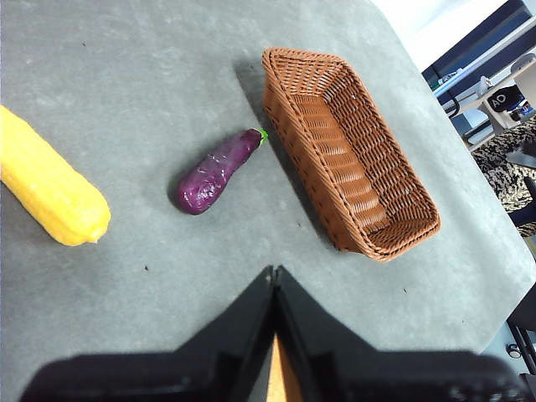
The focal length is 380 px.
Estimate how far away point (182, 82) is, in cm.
43.7
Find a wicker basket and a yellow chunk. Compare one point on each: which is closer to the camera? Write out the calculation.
Wicker basket: at (377, 211), depth ≈ 53.4 cm
Yellow chunk: at (71, 209), depth ≈ 26.1 cm
Compare the depths: 26.1 < 53.4
Closer: yellow chunk
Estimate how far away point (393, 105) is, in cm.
75.8
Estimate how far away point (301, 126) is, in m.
0.431
